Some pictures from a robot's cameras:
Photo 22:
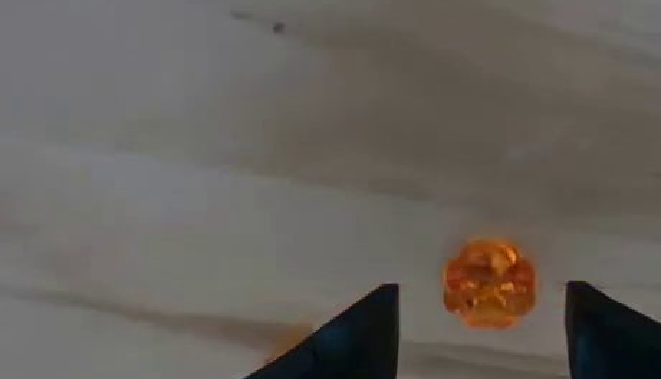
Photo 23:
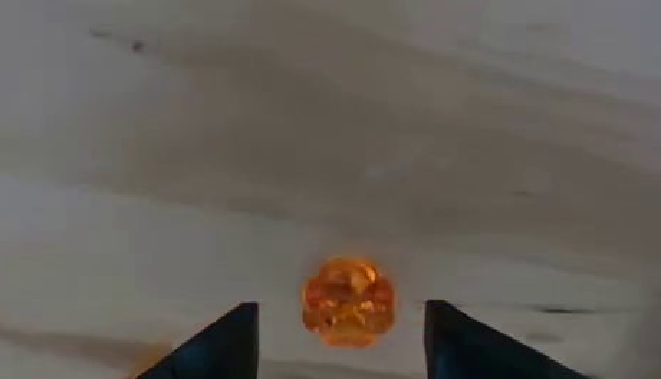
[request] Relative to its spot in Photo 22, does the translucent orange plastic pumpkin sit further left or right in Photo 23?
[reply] left
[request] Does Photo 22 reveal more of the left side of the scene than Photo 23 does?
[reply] yes
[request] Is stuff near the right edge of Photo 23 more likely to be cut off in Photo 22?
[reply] yes
